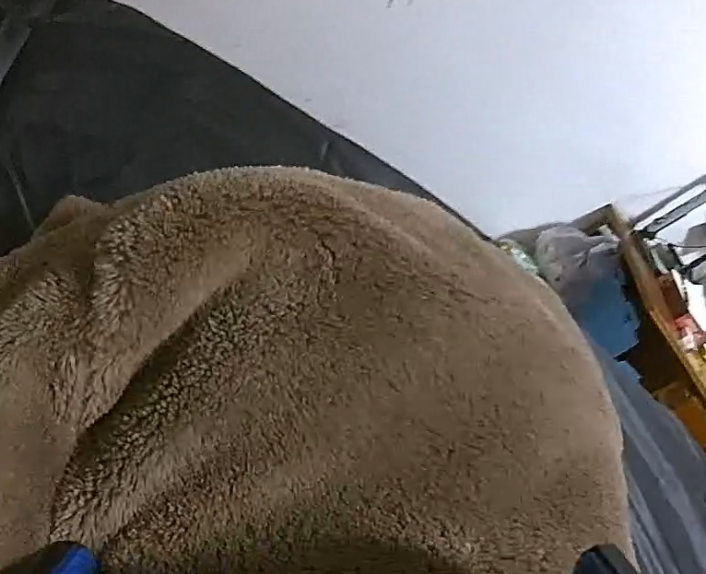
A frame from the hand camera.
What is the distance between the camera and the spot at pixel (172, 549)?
Depth: 9.2 centimetres.
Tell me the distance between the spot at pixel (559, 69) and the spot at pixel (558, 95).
About 8.0 centimetres apart.
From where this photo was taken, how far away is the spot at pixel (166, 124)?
The spot at pixel (166, 124) sits about 27.5 centimetres away.
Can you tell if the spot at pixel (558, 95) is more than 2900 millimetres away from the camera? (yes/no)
no
